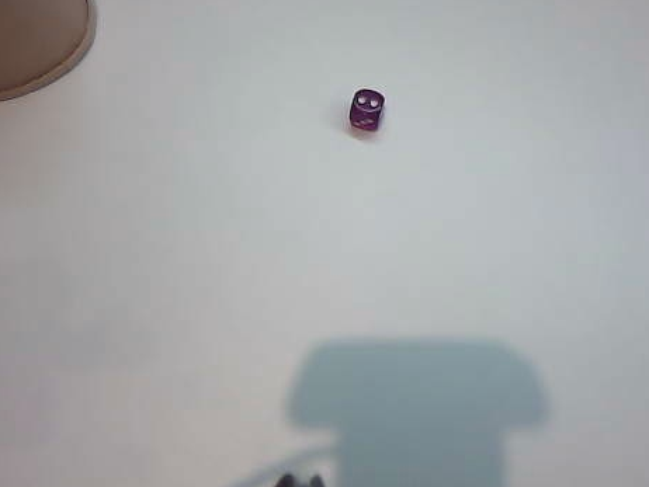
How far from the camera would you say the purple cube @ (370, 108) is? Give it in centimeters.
24.7 cm.
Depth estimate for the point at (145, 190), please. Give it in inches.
9.9 in.
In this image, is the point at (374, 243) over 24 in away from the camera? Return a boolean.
False
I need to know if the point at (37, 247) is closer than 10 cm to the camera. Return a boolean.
False
